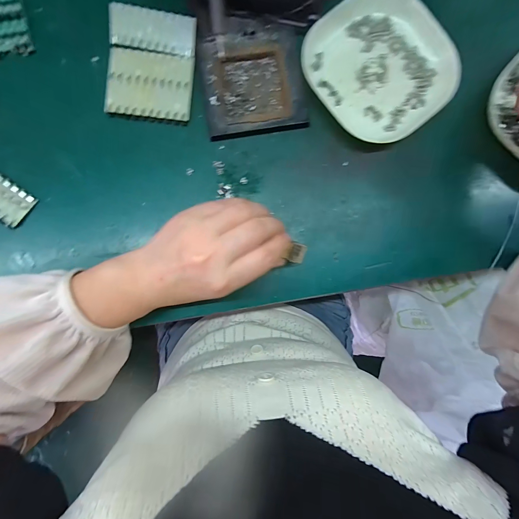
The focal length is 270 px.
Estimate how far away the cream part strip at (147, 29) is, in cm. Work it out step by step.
Edge pixels: (109, 22), (195, 37)
True span ≈ 8.7 cm
Span in pixels = sqrt((195 - 109)^2 + (37 - 22)^2) = 87 px
Depth = focal length * true span / span in pixels = 270 * 8.7 / 87 = 27.0 cm
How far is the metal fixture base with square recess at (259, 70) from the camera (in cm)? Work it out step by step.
Edge pixels: (233, 16), (251, 135)
True span ≈ 12.1 cm
Span in pixels = sqrt((251 - 233)^2 + (135 - 16)^2) = 120 px
Depth = focal length * true span / span in pixels = 270 * 12.1 / 120 = 27.2 cm
